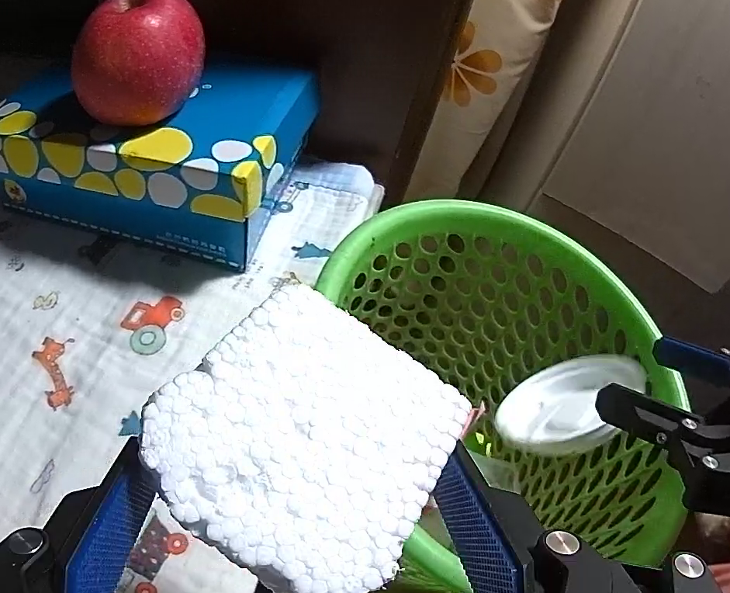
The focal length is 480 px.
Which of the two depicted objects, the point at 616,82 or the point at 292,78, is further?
the point at 616,82

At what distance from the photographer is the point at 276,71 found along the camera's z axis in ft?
1.061

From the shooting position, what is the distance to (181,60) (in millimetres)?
236

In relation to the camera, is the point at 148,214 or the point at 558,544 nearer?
the point at 558,544

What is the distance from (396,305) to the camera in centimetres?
36.5

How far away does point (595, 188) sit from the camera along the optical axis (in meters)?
0.599

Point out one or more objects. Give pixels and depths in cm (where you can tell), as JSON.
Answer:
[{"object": "red apple", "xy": [139, 55], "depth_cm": 21.4}, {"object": "white styrofoam block", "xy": [300, 442], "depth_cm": 9.6}, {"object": "blue dotted box", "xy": [153, 162], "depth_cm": 24.0}, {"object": "green mesh basket", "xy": [455, 224]}]

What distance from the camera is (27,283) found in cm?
26.6

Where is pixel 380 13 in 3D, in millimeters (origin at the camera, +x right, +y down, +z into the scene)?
(18, -207, 308)

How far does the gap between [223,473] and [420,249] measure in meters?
0.263

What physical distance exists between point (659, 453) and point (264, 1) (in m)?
0.431

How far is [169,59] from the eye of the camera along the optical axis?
0.227m

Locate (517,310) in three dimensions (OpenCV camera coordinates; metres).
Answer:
(0.128, 0.011, 0.385)

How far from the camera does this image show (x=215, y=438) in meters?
0.092

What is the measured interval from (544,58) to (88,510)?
2.751 ft

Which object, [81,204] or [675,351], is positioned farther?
[81,204]

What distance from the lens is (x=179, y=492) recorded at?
0.275 ft

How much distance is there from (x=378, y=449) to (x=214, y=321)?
0.203 metres
